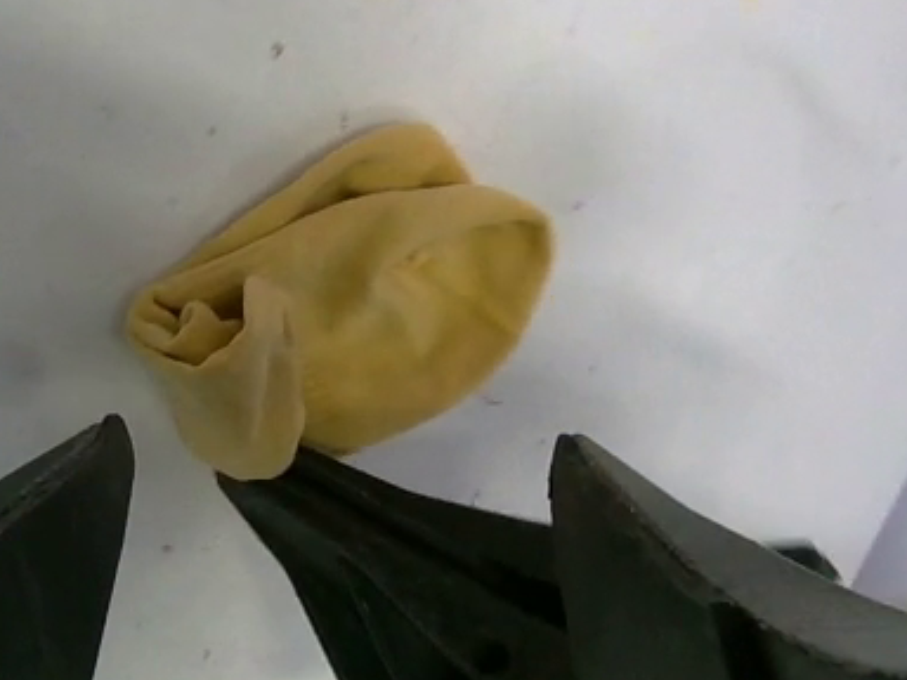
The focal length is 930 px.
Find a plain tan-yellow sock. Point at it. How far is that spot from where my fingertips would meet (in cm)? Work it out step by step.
Where the fingertips would meet: pixel (340, 449), depth: about 14.9 cm
Plain tan-yellow sock: pixel (357, 303), depth: about 21.9 cm
Forward = object depth - fingertip depth = 21.9 - 14.9 = 7.0 cm
Right of the fingertips: about 0.1 cm
Down from the fingertips: about -2.6 cm
Distance = sqrt(forward^2 + right^2 + down^2) = sqrt(7.0^2 + 0.1^2 + (-2.6)^2) = 7.5 cm
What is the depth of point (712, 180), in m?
0.333
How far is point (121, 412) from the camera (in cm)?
21.3
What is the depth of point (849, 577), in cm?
63.6
